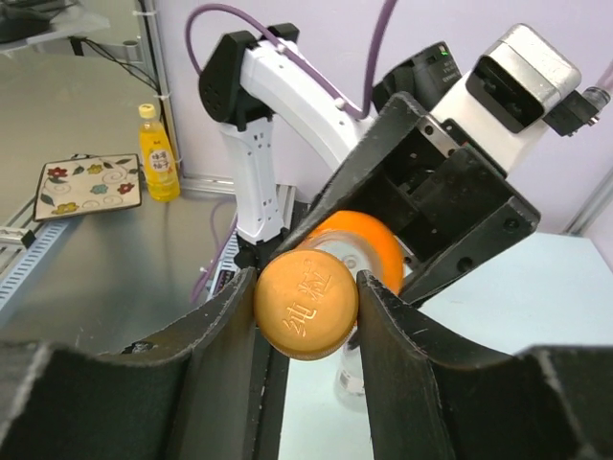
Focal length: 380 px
How long would a straight line from point column 256, row 348 to point column 254, row 388 be, in mm? Reply in plain English.
The straight-line distance between point column 256, row 348 and point column 254, row 388 is 68 mm.
Between point column 397, row 438 and point column 416, row 16, how far is it, in mm? Reply in plain English.
Taking depth into account, point column 416, row 16 and point column 397, row 438 are 753 mm apart.
Who is nearer to the camera, point column 397, row 438 or point column 256, row 348? Reply in plain English.
Checking point column 397, row 438 against point column 256, row 348, the one with less depth is point column 397, row 438.
point column 42, row 194 or point column 416, row 16 nearer to camera
Reply in plain English.
Comparing point column 42, row 194 with point column 416, row 16, the nearer to the camera is point column 416, row 16.
what is distance of point column 254, row 388 to the camera
Answer in mm. Reply in plain English.
The camera is separated from point column 254, row 388 by 568 mm.
So how far is point column 267, row 241 from point column 291, row 371, in mm? Reply in plain English.
In the real scene, point column 267, row 241 and point column 291, row 371 are separated by 212 mm, point to point.
distance camera point column 291, row 371
Answer in mm. Reply in plain English.
Point column 291, row 371 lies at roughly 598 mm from the camera.
What depth would a depth sensor at the camera report for point column 267, row 241, in mm? Reply in plain English.
Point column 267, row 241 sits 605 mm from the camera.
